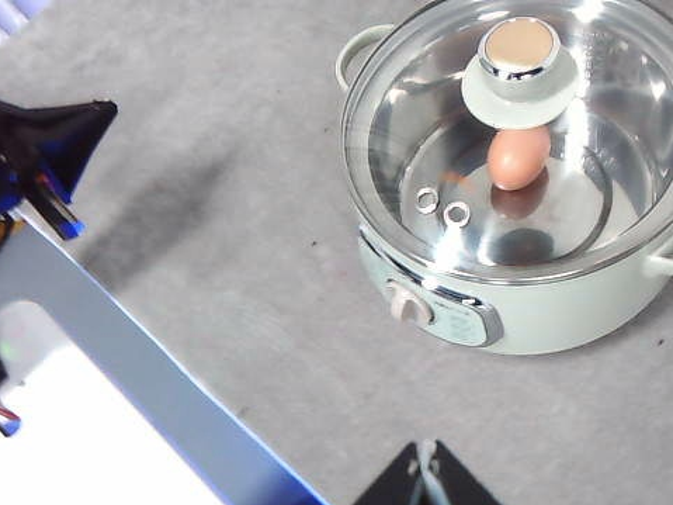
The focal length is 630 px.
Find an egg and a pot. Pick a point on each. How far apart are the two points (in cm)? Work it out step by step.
Egg: pixel (519, 158), depth ≈ 45.6 cm
Pot: pixel (569, 310), depth ≈ 39.3 cm
Gap in the image plane ≈ 11.4 cm
Depth gap = 45.6 − 39.3 = 6.3 cm
Straight-line distance = √(gap in the image plane² + depth gap²) = √(11.4² + 6.3²) = 13.0 cm
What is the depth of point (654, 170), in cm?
43.7
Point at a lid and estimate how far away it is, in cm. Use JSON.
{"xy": [596, 125], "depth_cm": 48.0}
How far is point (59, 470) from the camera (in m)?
0.507
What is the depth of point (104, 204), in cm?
60.4
